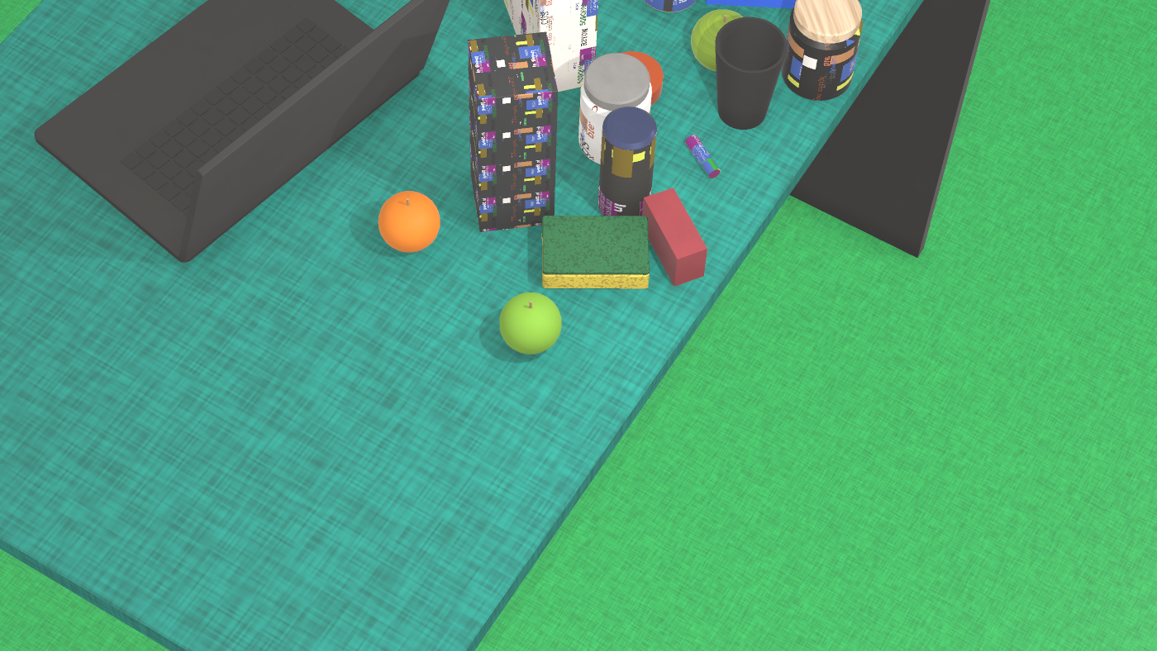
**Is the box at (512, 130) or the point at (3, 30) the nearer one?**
box at (512, 130)

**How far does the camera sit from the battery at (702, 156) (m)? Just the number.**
2.37

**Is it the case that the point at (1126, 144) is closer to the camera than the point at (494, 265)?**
No.

